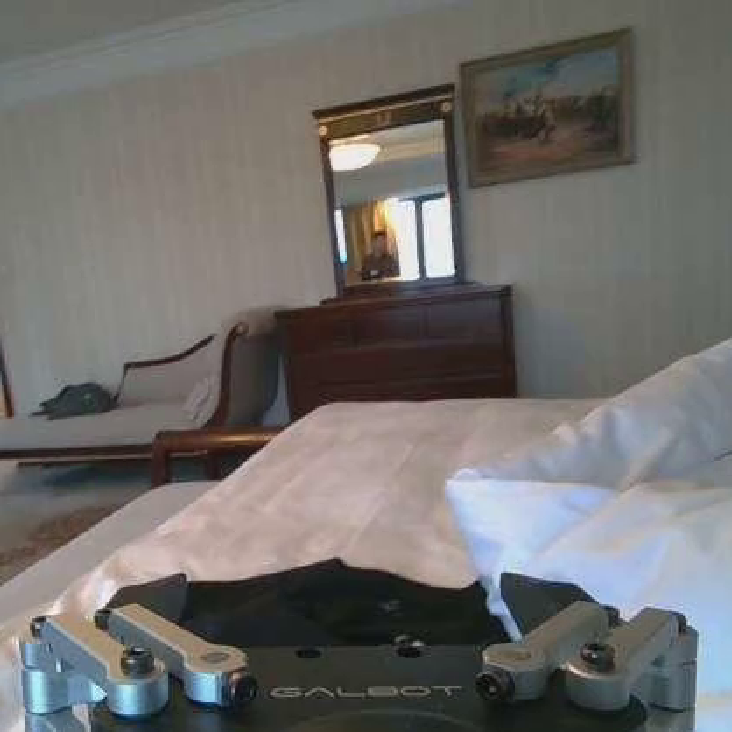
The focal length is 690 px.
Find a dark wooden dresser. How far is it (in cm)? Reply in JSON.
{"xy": [431, 342], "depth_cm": 317.5}
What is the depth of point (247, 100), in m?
3.567
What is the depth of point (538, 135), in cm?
324.1
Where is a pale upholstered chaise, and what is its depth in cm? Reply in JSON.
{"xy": [221, 384], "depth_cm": 322.8}
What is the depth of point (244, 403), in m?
3.391
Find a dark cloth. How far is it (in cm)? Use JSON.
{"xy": [323, 605], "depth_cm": 75.1}
